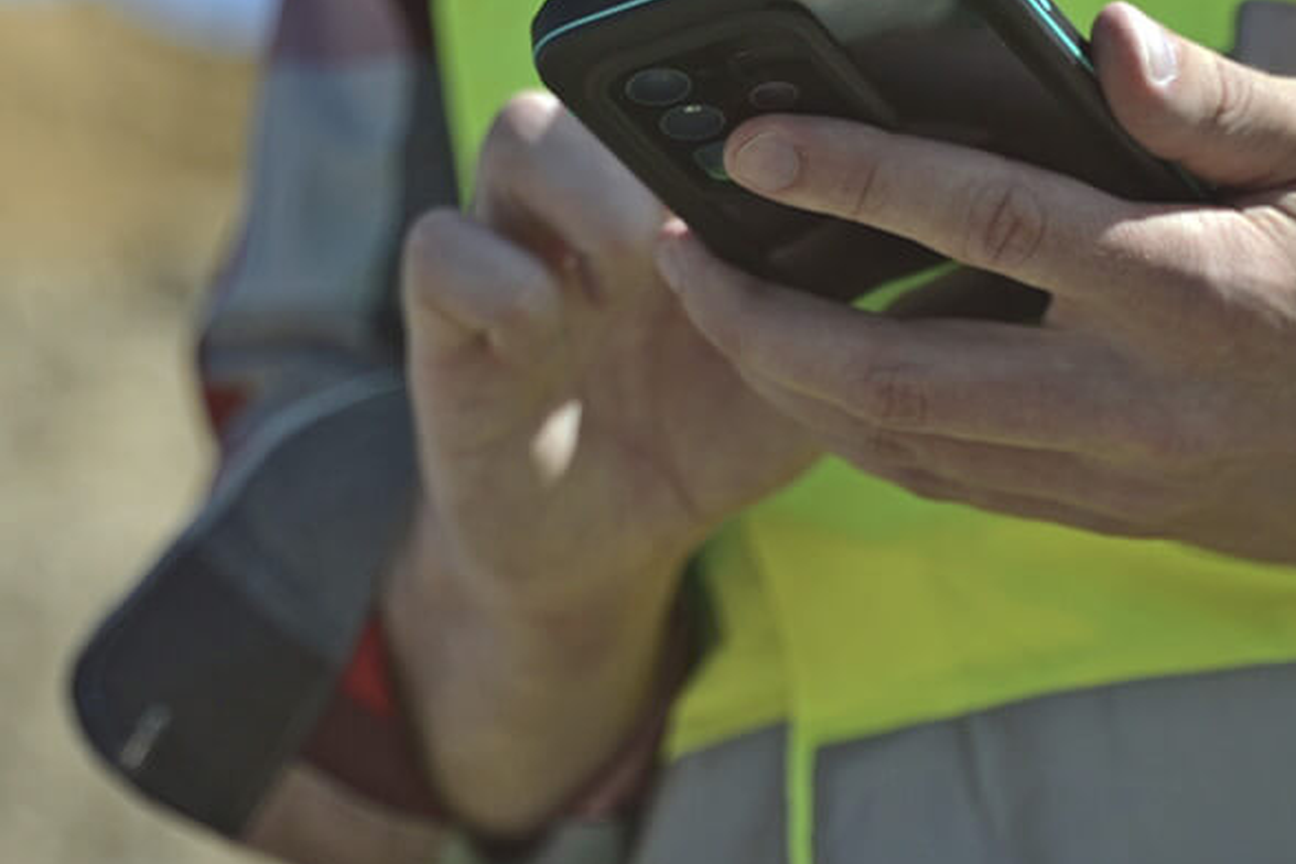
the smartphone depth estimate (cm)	92
